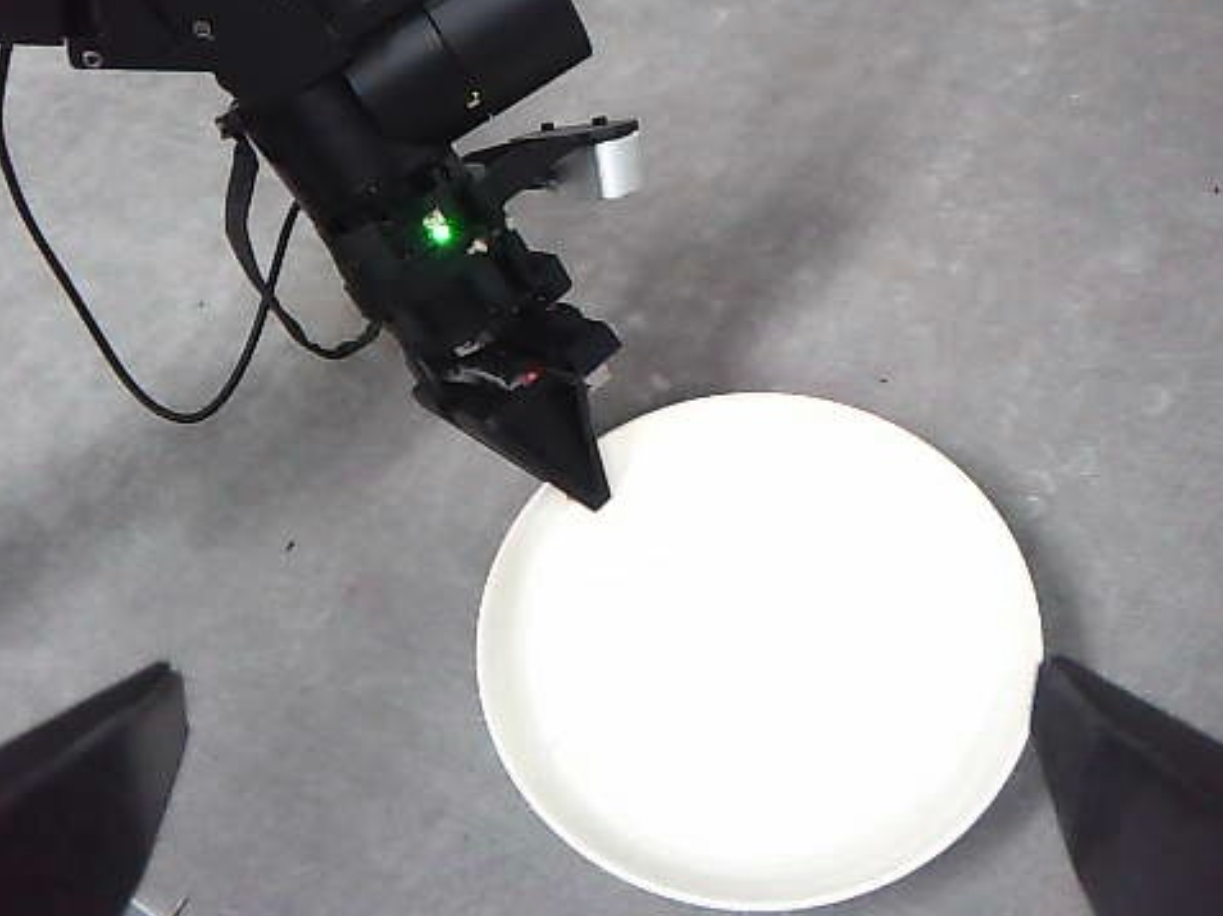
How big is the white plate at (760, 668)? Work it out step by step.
Actual span ≈ 20.8 cm
Edges: (478, 653), (1039, 653)
Span in the image = 1039 - 478 = 561 px
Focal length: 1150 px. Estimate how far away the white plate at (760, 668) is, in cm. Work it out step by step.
Depth = focal length * actual span / span in the image = 1150 * 20.8 / 561 = 42.6 cm
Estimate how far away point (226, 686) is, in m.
0.497
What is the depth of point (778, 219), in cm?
58.1
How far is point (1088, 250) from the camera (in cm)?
53.0
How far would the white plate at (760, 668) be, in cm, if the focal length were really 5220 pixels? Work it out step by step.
Depth = focal length * actual span / span in the image = 5220 * 20.8 / 561 = 193.5 cm
